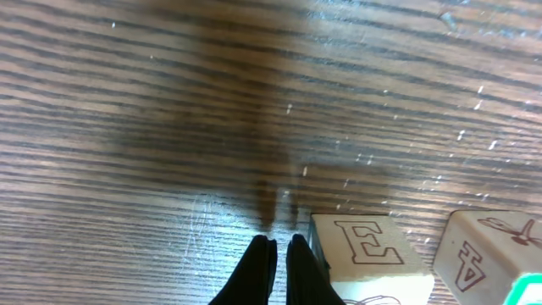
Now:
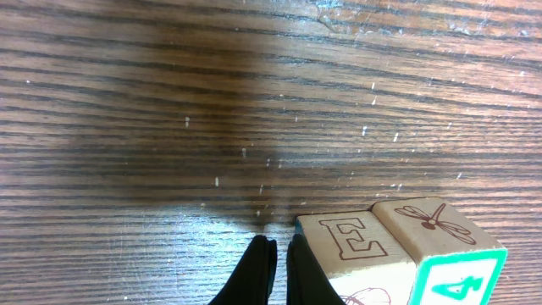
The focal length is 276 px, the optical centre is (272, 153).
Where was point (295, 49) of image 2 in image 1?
[408, 45]
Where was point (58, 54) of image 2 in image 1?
[181, 33]
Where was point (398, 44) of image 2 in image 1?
[517, 47]
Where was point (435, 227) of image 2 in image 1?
[528, 243]
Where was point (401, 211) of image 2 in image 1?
[486, 222]
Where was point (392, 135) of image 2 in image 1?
[489, 142]
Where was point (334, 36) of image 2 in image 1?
[451, 35]
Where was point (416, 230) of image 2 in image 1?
[506, 244]
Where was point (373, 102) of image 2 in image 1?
[476, 107]
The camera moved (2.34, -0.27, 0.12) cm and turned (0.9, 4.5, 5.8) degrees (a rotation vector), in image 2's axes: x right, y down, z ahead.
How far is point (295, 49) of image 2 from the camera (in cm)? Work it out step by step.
In image 1: (408, 45)
Lens distortion: small
Corrected for the turn = (408, 45) rotated by (-0.9, -4.5, -5.8) degrees = (371, 42)
Parallax in x = 371 − 295 = 76 px
Pixels from centre = 371 − 272 = 99 px
Depth = (focal length × move right − pixels from centre × move ahead) ÷ parallax = (276 × 2.34 − 99 × 0.12) ÷ 76 = (645.84 − 11.88) ÷ 76 = 633.96 ÷ 76 = 8.3 cm
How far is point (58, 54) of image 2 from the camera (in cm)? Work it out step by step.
In image 1: (181, 33)
Lens distortion: small
Corrected for the turn = (181, 33) rotated by (-0.9, -4.5, -5.8) degrees = (145, 46)
Parallax in x = 145 − 58 = 87 px
Pixels from centre = 145 − 272 = -127 px
Depth = (focal length × move right − pixels from centre × move ahead) ÷ parallax = (276 × 2.34 − (-127) × 0.12) ÷ 87 = (645.84 − (-15.24)) ÷ 87 = 661.08 ÷ 87 = 7.6 cm
